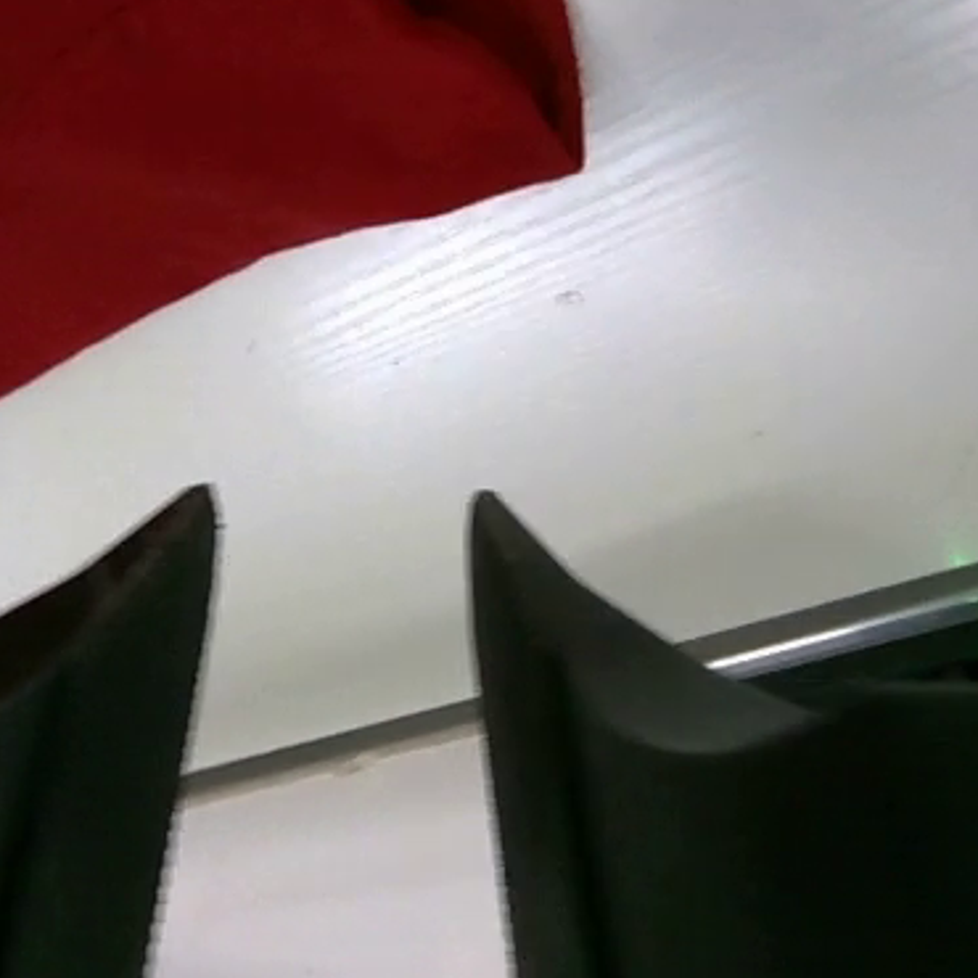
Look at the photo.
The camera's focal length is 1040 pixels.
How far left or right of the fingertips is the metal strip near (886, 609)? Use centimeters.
Roughly 14.2 cm to the right.
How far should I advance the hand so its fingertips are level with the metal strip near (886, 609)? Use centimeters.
Roughly 5.1 cm.
